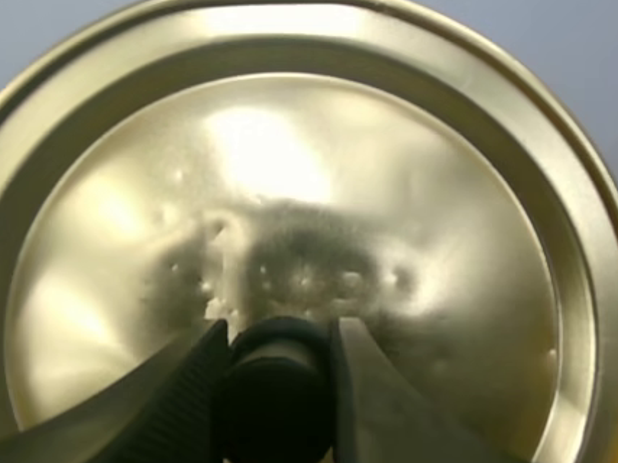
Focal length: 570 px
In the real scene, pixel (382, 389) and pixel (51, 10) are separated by 24.0 cm, point to point.
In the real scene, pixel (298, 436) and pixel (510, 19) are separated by 28.2 cm, point to point.
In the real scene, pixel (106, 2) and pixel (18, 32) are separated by 4.1 cm, point to point.
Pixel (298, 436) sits 11.3 cm from the camera.
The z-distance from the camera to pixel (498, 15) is 30.8 cm.
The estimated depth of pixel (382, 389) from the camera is 8.7 cm.
